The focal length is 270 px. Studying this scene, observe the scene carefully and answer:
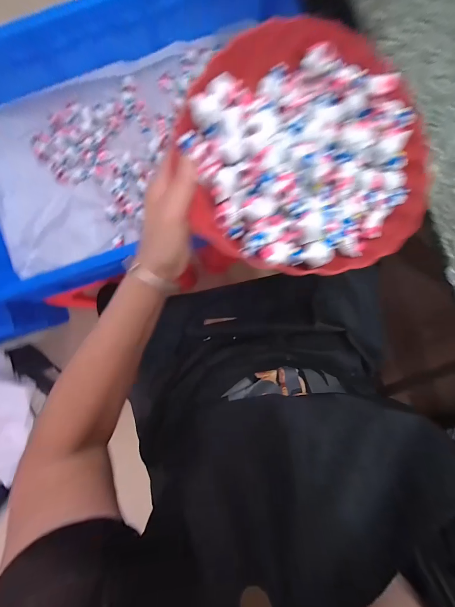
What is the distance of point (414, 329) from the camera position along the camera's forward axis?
3.507ft

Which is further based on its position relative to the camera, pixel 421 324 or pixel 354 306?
pixel 421 324

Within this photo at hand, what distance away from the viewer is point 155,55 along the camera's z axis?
518 millimetres

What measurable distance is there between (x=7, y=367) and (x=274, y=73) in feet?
3.502

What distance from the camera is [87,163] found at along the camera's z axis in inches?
21.02

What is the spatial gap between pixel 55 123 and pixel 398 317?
1.246m

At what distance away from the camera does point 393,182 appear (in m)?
0.291

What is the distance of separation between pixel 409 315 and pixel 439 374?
0.235 metres

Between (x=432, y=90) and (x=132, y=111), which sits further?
(x=132, y=111)

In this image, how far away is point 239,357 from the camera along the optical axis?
0.402 m

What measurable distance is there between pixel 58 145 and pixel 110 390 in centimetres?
51.8

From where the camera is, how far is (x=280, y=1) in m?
0.528

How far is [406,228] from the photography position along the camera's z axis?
10.63 inches

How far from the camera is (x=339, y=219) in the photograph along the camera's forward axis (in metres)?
0.285

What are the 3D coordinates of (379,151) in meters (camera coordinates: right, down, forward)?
(0.153, -0.153, 0.276)

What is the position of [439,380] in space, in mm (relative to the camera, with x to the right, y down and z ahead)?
(793, 287, 1026)

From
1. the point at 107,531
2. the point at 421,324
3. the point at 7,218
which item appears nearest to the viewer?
the point at 107,531

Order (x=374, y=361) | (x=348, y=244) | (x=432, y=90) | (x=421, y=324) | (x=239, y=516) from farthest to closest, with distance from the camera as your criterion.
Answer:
(x=421, y=324) > (x=374, y=361) > (x=432, y=90) > (x=348, y=244) > (x=239, y=516)

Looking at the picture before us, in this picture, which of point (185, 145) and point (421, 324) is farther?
point (421, 324)

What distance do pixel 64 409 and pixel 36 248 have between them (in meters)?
0.389

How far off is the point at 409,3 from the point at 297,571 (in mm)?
537

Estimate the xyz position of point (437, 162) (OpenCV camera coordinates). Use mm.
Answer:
(249, -167, 326)

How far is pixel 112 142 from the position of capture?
1.785 ft
